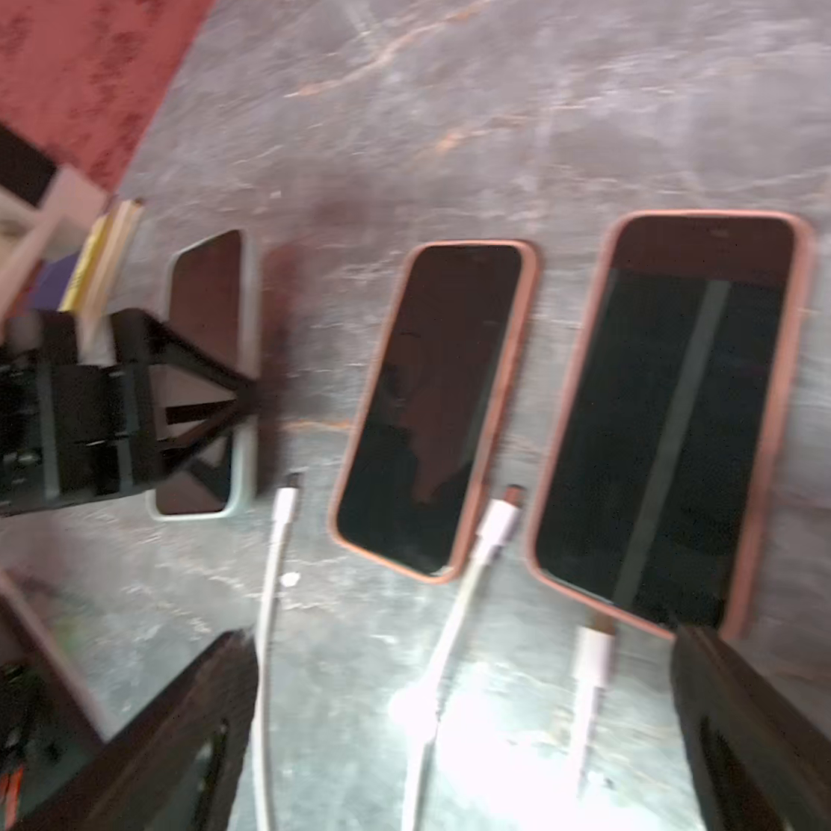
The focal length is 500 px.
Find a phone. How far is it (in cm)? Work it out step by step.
Location: (408, 492)
Edge pixels: (390, 565), (480, 241)
Size in the image = √((480 - 390)² + (565 - 241)²) = 336 px
True size ≈ 15.3 cm
Distance = focal length × true size / size in the image = 500 × 15.3 / 336 = 22.8 cm
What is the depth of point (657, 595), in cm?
17.3
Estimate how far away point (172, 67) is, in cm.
59.6
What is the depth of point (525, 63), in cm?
30.0
